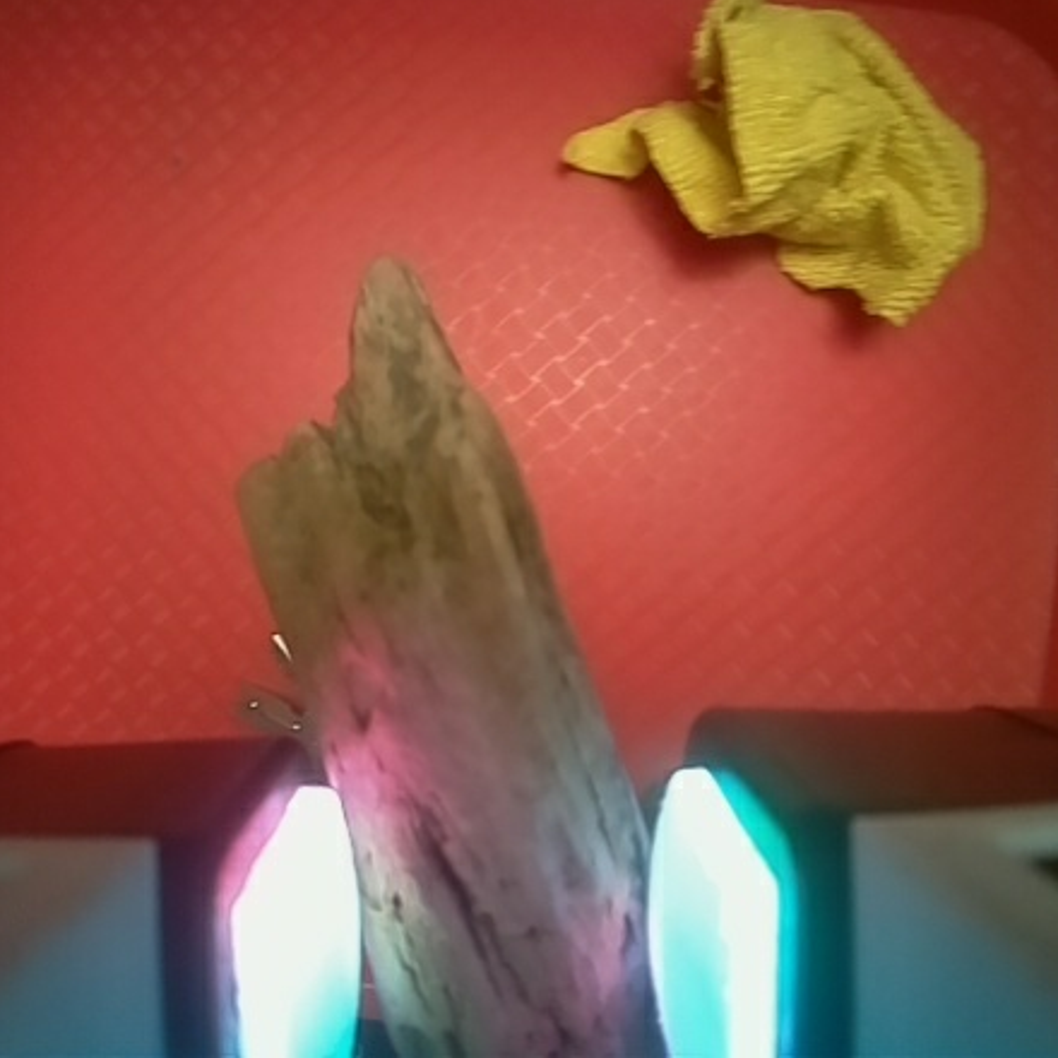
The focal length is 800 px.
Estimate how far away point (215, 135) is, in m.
0.212
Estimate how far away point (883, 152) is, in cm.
17.9
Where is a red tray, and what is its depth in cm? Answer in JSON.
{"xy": [85, 157], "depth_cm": 21.4}
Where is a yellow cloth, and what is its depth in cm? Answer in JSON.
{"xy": [811, 143], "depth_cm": 16.3}
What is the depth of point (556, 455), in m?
0.209
